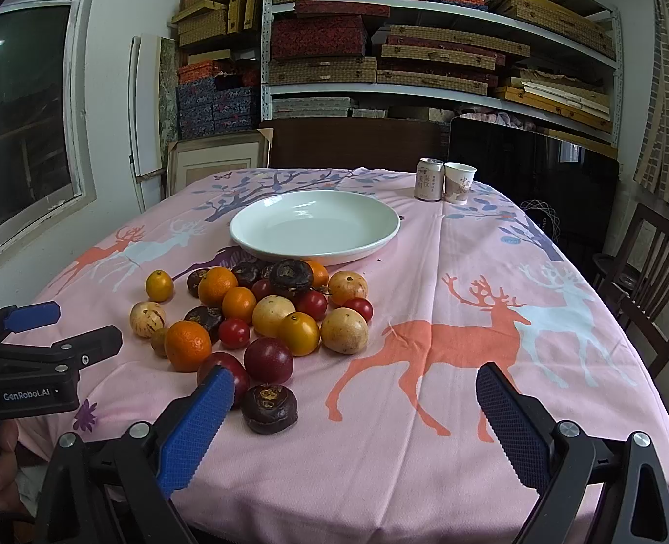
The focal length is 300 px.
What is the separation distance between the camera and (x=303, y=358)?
0.831 ft

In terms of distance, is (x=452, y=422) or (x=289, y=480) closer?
(x=289, y=480)

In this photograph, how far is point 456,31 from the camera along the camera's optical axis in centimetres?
103.9

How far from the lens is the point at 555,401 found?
0.184 m

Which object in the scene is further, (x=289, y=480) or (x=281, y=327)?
(x=281, y=327)

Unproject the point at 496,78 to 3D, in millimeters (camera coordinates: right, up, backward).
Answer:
(785, 983, -1118)

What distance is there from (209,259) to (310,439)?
320 mm

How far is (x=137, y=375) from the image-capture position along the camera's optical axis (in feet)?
0.686

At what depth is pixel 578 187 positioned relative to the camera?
3.526 feet

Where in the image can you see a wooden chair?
(653, 281)

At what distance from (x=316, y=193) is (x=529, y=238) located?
1.314 feet

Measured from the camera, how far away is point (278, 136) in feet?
4.608

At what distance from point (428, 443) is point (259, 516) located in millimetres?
119

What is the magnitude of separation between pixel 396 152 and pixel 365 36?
62.2cm

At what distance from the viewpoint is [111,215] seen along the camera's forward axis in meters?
1.220

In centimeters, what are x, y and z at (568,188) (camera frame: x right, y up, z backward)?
(112.2, 42.2, -109.6)

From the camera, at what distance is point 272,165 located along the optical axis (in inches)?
57.64

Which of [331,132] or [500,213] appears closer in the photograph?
[500,213]
